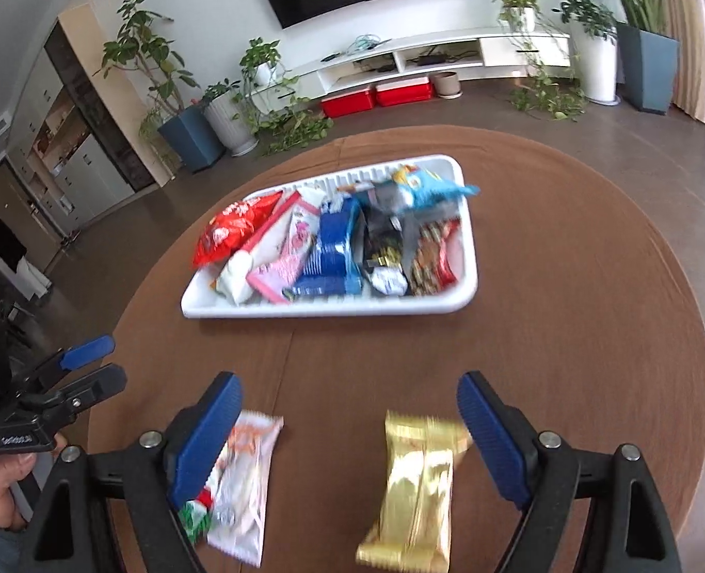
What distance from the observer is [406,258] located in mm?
267

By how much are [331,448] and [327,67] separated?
2141 millimetres

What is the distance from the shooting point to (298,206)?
332 mm

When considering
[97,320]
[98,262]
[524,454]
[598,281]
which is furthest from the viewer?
[98,262]

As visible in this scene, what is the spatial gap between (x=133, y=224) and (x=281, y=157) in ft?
5.513

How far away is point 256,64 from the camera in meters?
1.751

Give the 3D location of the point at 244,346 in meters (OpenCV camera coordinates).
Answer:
(-0.100, 0.056, 0.280)

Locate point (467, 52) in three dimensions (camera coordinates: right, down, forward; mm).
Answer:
(751, -1526, 1543)

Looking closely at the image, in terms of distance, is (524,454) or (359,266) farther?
(359,266)

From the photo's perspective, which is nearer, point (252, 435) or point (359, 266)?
point (252, 435)

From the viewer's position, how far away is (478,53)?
1.519 m

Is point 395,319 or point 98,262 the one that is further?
point 98,262

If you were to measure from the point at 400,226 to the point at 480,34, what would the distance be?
1887 mm

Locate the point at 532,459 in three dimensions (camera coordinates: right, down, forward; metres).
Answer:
(0.045, 0.043, 0.061)

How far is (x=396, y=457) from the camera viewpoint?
0.157 metres

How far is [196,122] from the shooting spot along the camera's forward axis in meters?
2.119

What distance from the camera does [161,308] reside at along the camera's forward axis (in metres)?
0.370

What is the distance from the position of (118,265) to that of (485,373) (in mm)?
2646

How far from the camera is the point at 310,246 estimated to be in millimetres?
304

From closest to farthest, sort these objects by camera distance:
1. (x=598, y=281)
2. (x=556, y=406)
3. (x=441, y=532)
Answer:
(x=441, y=532) → (x=556, y=406) → (x=598, y=281)

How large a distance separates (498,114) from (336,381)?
5.860 feet

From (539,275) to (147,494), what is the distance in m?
0.268

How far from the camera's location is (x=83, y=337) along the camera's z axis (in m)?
1.551
